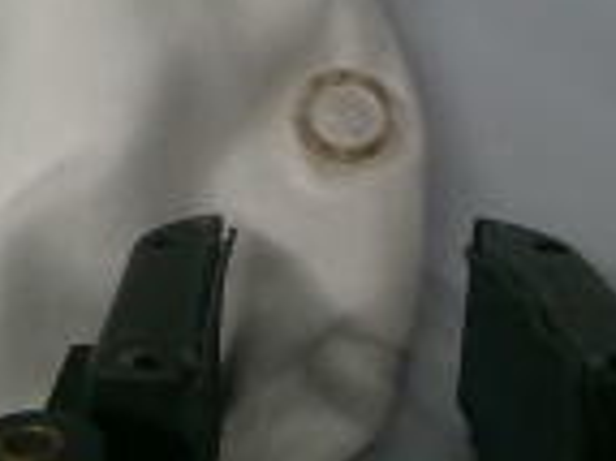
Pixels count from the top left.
**Could you estimate how far the point at (450, 157) is from the camera?**
Approximately 118 mm.

**Less than 42 mm from the camera: is that where the point at (320, 376) is?**
No.

**Compute the norm of the vector from the point at (368, 441) to the point at (432, 364).**
Approximately 10 mm.

**What's the distance to the point at (355, 420) from the camera position?**
Approximately 92 mm.

